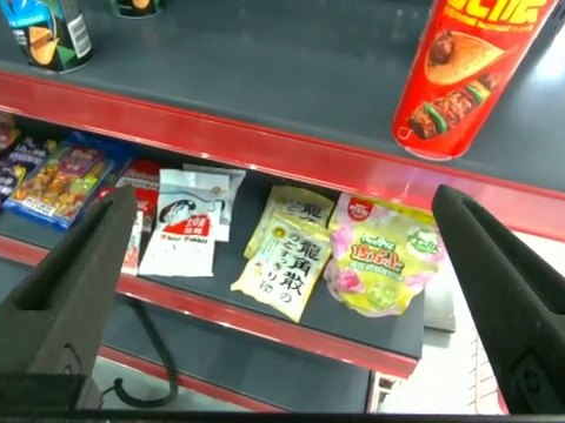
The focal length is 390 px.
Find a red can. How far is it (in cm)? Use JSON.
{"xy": [480, 33], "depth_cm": 23.4}
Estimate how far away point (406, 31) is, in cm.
45.7
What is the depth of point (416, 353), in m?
0.636
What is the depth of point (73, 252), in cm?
9.3
